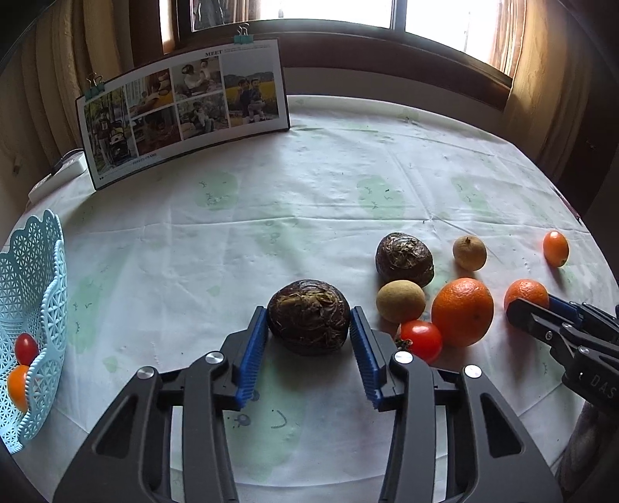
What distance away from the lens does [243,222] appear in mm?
180

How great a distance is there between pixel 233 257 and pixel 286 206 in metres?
0.06

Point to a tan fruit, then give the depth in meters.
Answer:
(400,301), 0.118 meters

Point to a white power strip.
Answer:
[62, 174]

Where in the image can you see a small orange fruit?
(17, 387)

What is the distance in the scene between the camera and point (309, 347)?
10.6 cm

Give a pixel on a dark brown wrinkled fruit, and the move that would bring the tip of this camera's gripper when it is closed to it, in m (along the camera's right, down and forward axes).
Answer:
[308,325], offset (0.001, -0.002, -0.025)

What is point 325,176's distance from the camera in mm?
223

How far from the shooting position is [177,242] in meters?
0.17

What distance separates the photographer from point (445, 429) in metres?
0.09

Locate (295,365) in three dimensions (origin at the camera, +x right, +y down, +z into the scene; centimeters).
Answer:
(-0.6, 5.7, 11.3)

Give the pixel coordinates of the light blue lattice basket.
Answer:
(47, 271)

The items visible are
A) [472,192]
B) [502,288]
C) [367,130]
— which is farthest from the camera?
[367,130]

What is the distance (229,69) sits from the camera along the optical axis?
0.23m

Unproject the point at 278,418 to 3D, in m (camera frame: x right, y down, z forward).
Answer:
(-0.014, 0.079, 0.095)

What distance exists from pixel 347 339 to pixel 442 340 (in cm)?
5.4

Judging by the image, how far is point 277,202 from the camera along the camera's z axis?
196 millimetres

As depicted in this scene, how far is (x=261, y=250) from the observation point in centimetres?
16.2

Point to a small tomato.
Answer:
(25,346)

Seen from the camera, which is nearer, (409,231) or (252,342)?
(252,342)

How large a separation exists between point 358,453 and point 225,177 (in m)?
0.25

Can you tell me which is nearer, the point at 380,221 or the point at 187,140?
the point at 380,221

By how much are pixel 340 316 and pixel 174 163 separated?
0.886ft
